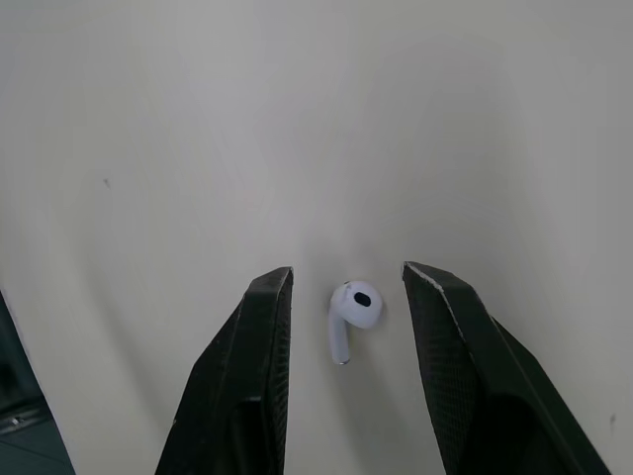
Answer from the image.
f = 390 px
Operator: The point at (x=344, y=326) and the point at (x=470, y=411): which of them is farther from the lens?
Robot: The point at (x=344, y=326)
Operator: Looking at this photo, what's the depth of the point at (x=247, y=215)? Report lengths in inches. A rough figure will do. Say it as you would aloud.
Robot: Six inches
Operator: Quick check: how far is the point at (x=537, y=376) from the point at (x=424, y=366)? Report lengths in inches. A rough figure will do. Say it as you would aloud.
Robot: One inch
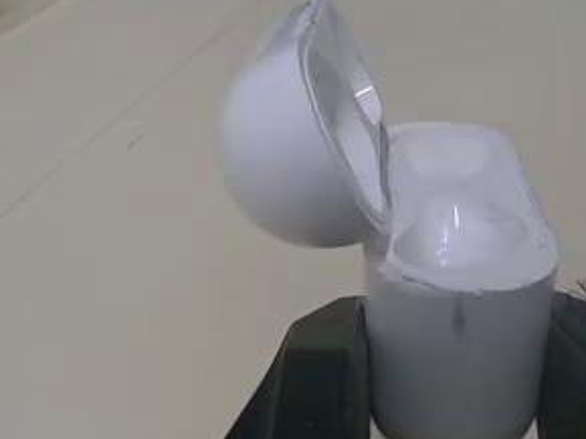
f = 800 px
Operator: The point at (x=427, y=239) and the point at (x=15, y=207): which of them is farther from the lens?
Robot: The point at (x=15, y=207)
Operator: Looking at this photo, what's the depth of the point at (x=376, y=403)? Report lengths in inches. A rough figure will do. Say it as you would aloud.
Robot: Three inches
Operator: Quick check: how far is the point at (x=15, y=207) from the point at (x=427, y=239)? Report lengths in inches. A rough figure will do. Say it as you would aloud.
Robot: Eleven inches
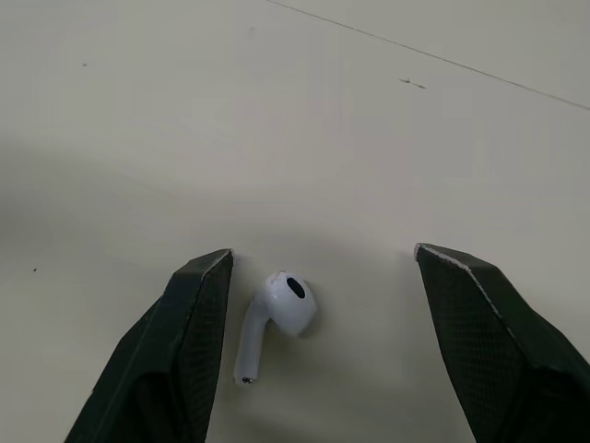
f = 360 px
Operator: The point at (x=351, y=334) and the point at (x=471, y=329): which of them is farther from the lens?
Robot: The point at (x=351, y=334)
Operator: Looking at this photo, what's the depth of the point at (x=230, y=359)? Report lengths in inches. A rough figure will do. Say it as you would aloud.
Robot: Four inches
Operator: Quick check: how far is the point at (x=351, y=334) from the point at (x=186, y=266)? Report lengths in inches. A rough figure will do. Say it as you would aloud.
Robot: Two inches
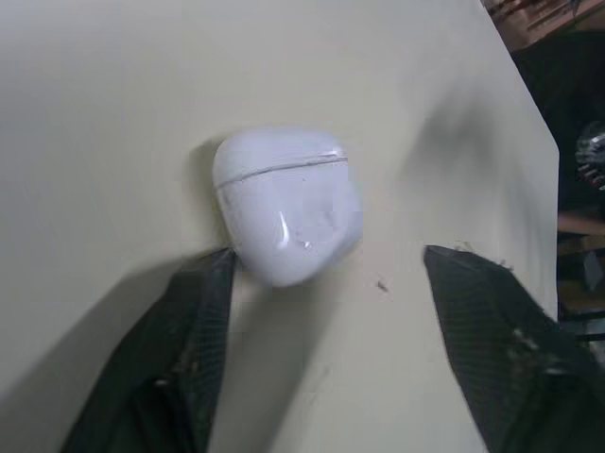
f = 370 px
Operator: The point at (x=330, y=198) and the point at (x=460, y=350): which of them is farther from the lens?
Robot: The point at (x=330, y=198)
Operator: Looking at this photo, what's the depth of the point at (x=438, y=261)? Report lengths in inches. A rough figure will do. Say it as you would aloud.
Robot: Four inches
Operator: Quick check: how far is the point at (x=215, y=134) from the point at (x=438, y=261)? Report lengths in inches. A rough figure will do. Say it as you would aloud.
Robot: Three inches
